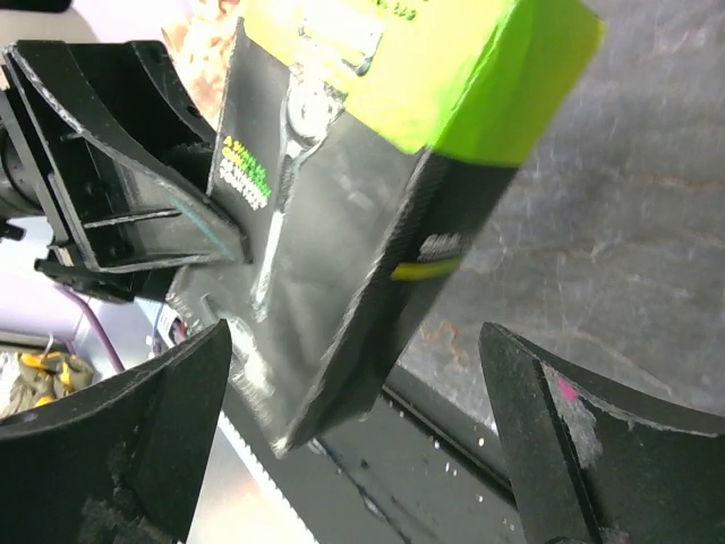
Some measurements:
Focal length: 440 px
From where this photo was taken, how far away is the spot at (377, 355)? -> 163 mm
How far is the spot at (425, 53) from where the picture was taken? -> 105 mm
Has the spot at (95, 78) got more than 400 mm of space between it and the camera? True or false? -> false
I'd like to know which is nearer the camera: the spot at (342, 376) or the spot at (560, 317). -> the spot at (342, 376)
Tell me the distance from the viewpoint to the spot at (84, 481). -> 70 mm
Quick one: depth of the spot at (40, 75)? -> 174 mm
